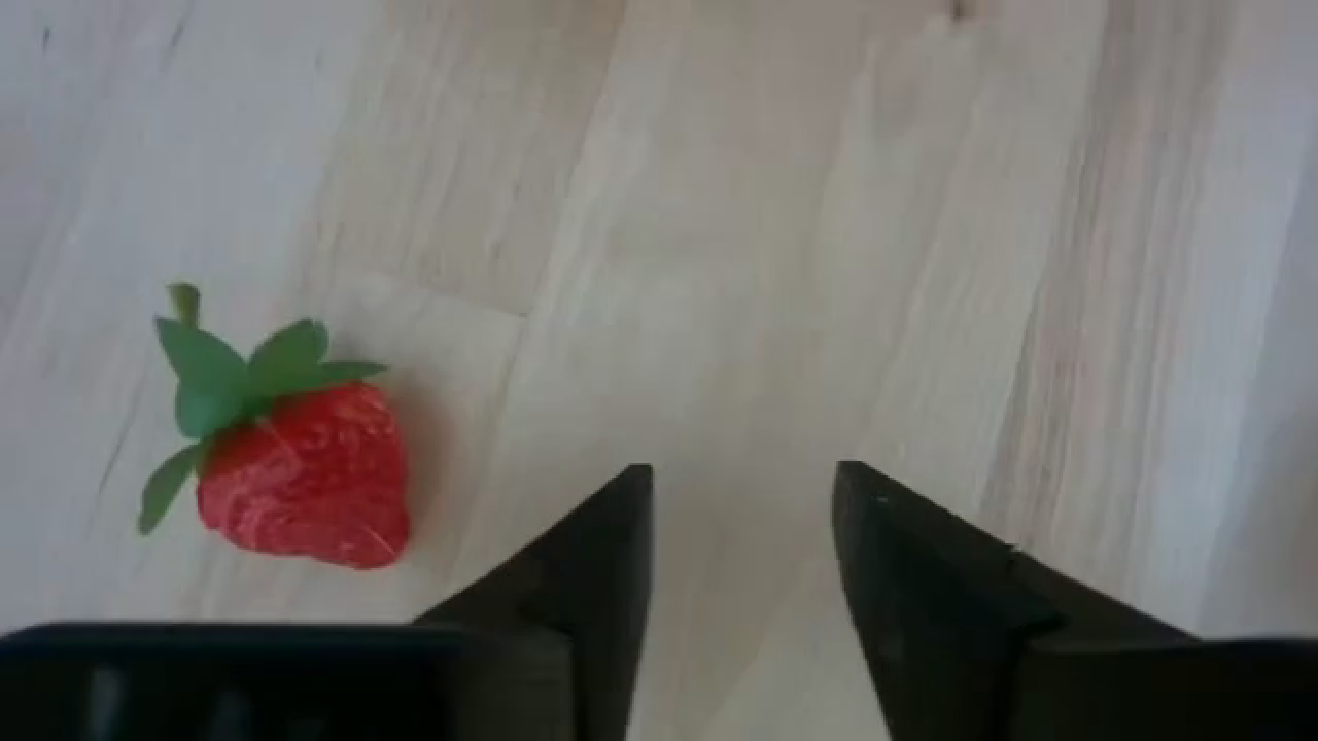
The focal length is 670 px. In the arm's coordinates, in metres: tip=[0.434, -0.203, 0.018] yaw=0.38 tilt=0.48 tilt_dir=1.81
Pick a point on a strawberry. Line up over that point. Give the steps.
Strawberry: pixel (305, 472)
Going straight down, the gripper lands at: (715, 491)
Gap right in the picture ≈ -0.065 m
Gap up in the picture ≈ 0.003 m
Picture right, in the arm's axes = (cos(yaw), sin(yaw)) = (cos(0.38), sin(0.38)) = (0.929, 0.371)
Picture up, in the arm's axes = (-sin(yaw), cos(yaw)) = (-0.371, 0.929)
Move = gap right · picture right + gap up · picture up = -0.065 · (0.929, 0.371) + 0.003 · (-0.371, 0.929) = (-0.061, -0.021) m
New position = tip + move = (0.434, -0.203) + (-0.061, -0.021) = (0.373, -0.224) m
Distance to move = √((-0.061)² + (-0.021)²) = 0.065 m
Already lined up (within 0.02 m)? 0.065 ≥ 0.02, so no
